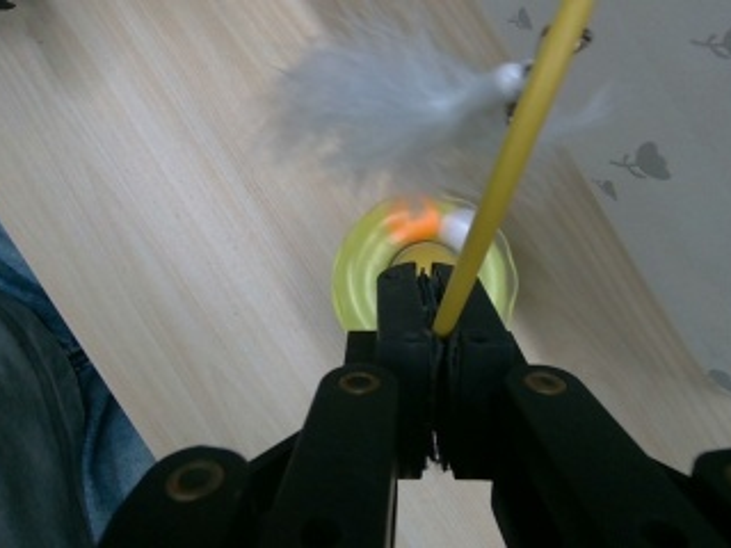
From where the camera stands, is the spot at pixel x=414, y=485 or the thin yellow stick at x=515, y=147 closer?
Answer:
The thin yellow stick at x=515, y=147
From where the camera stands, is the spot at pixel x=266, y=87 or the spot at pixel x=631, y=76 closer?
Answer:
The spot at pixel x=631, y=76
From where the camera stands, is the spot at pixel x=540, y=371 or the spot at pixel x=659, y=453 closer?
Answer:
The spot at pixel x=540, y=371
